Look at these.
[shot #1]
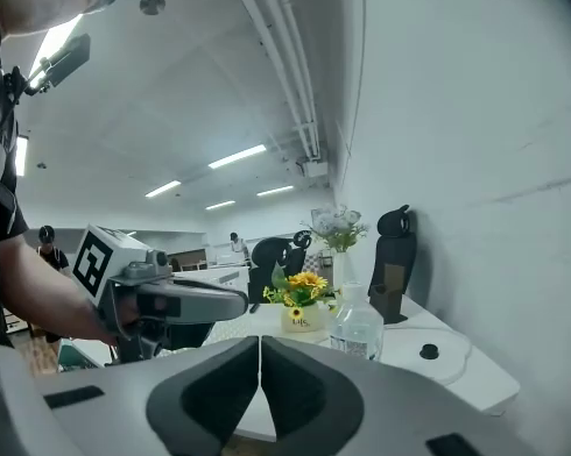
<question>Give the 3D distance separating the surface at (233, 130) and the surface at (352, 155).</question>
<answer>8.8 ft</answer>
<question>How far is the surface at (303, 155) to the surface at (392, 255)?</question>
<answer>13.6 ft</answer>
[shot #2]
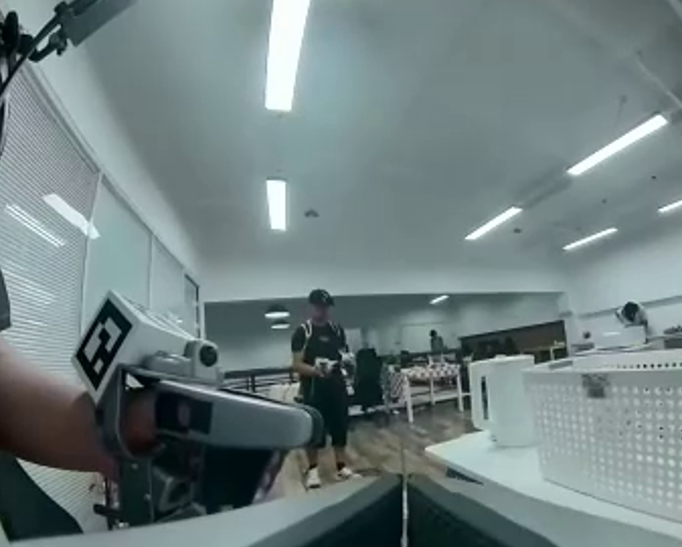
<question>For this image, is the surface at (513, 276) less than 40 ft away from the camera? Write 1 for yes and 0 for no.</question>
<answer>1</answer>
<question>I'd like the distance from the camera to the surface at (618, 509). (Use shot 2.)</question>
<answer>0.8 ft</answer>
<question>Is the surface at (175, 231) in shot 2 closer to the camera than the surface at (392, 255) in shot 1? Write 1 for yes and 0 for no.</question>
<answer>0</answer>
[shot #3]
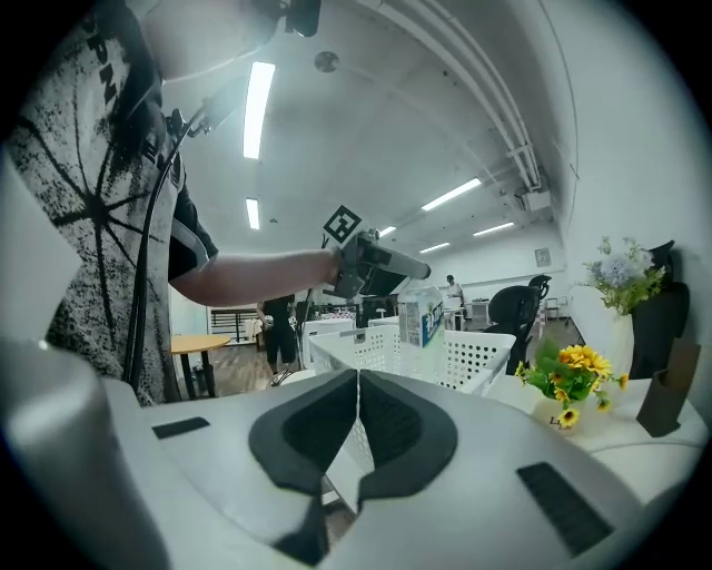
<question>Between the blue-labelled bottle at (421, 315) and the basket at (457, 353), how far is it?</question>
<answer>0.6 ft</answer>
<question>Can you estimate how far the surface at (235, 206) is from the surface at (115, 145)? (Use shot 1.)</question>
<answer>13.7 ft</answer>
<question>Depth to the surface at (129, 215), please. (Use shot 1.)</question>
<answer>12.7 ft</answer>
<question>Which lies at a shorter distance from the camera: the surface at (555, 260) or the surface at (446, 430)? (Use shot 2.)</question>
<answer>the surface at (446, 430)</answer>
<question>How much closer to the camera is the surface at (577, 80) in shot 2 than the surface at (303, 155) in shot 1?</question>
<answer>6.8 ft</answer>
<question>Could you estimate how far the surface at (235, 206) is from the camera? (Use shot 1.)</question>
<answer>20.6 ft</answer>
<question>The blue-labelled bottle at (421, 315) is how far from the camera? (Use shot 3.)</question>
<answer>0.7 ft</answer>
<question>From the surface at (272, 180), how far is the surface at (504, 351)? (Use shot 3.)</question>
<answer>14.0 ft</answer>
